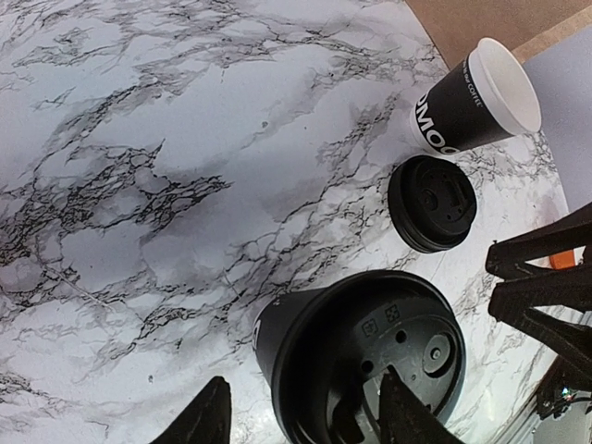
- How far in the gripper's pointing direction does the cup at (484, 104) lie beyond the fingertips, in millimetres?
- 159 mm
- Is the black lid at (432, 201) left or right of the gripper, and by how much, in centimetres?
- right: 10.9 cm
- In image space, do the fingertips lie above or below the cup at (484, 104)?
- below
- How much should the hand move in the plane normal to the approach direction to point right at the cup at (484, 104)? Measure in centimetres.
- right: 13.9 cm and up: 9.1 cm
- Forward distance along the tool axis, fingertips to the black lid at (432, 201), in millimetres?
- 174 mm
